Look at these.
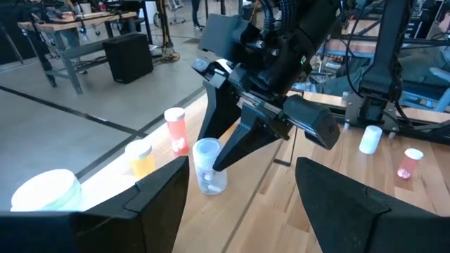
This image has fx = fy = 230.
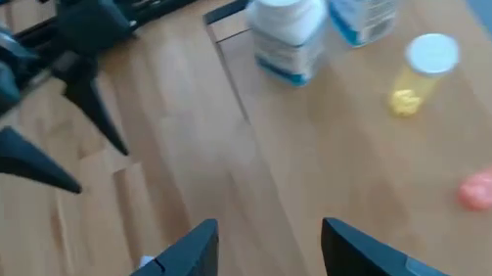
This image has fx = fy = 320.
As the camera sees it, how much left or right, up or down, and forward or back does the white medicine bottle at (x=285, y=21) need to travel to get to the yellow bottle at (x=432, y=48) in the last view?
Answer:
right 8.3cm, down 2.3cm, back 1.5cm
